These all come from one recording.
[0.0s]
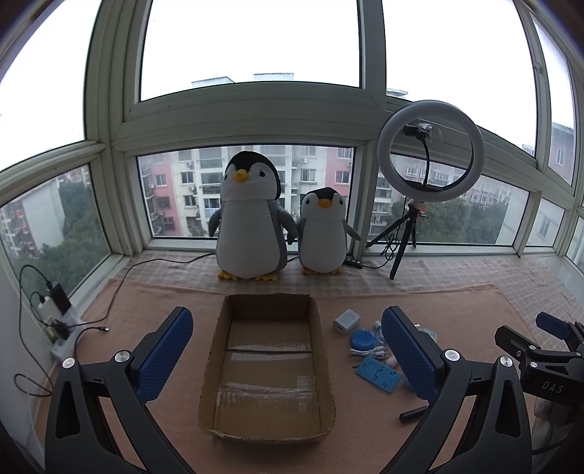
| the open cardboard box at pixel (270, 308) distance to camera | 418 mm. |
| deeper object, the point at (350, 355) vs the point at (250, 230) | The point at (250, 230). |
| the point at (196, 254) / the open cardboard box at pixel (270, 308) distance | 339 mm. |
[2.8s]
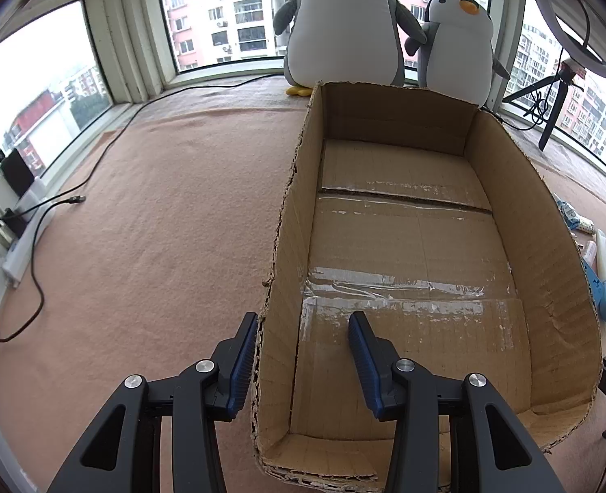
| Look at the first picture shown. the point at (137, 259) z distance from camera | 595 mm. |
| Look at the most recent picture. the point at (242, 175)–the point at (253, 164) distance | 17 mm. |
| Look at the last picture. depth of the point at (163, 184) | 213 mm. |
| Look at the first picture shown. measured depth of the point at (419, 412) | 225 mm. |
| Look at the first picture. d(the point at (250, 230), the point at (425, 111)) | 443 mm. |
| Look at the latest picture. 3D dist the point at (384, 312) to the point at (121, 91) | 607 mm. |
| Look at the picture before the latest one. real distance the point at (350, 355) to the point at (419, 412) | 169 mm. |
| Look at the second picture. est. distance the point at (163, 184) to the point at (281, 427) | 227 mm. |
